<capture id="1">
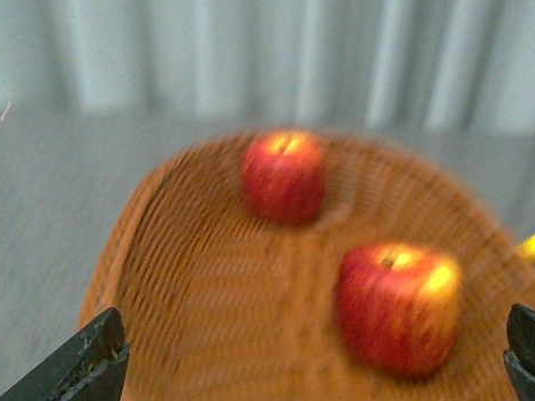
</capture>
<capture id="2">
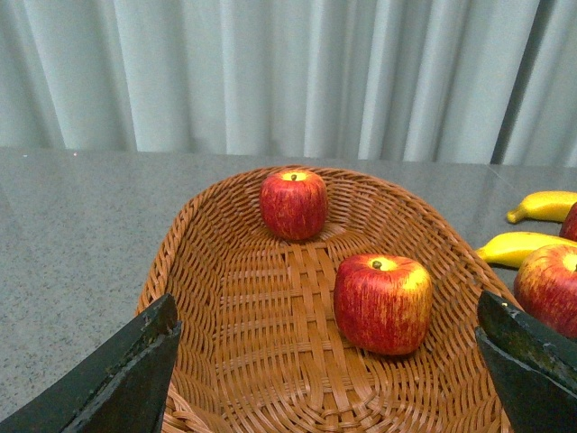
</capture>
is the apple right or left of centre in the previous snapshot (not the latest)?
right
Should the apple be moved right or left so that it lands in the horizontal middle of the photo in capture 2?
left
